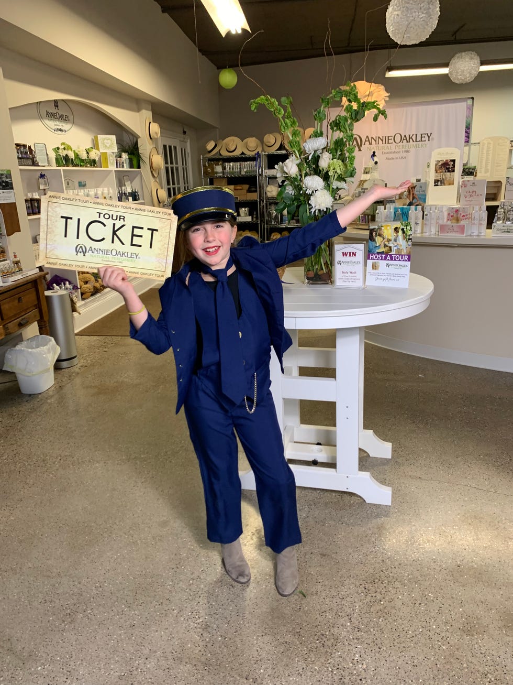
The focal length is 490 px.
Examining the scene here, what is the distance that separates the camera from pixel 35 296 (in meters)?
3.68

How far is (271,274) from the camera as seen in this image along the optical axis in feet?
5.31

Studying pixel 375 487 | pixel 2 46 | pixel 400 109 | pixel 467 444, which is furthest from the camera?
pixel 400 109

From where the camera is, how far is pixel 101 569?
6.32ft

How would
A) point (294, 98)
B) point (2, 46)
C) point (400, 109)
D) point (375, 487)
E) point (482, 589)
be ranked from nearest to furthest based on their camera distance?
point (482, 589)
point (375, 487)
point (2, 46)
point (400, 109)
point (294, 98)

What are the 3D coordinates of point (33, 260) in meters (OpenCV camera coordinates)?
(-1.88, -0.69, 4.14)

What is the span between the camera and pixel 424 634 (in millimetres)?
1579

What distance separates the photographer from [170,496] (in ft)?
7.82

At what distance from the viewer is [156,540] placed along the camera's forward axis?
6.83 feet

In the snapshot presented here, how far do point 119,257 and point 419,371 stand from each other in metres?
2.95

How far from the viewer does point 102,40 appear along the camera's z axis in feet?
15.8

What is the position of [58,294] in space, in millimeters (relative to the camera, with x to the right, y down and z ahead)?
(-1603, -386, 3986)

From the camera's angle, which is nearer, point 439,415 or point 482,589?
point 482,589

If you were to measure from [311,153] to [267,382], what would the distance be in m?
1.03

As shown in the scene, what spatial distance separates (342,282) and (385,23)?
288 inches

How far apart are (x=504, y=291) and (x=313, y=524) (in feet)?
7.97

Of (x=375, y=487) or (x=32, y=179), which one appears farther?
(x=32, y=179)

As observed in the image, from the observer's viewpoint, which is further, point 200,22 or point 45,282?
point 200,22

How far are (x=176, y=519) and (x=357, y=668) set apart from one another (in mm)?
1004

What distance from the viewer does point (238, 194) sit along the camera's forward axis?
835cm

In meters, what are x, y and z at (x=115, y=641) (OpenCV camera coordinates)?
(-0.46, 0.98, 1.62)

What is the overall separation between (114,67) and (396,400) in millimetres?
4459

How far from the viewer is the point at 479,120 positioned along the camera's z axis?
8773 mm
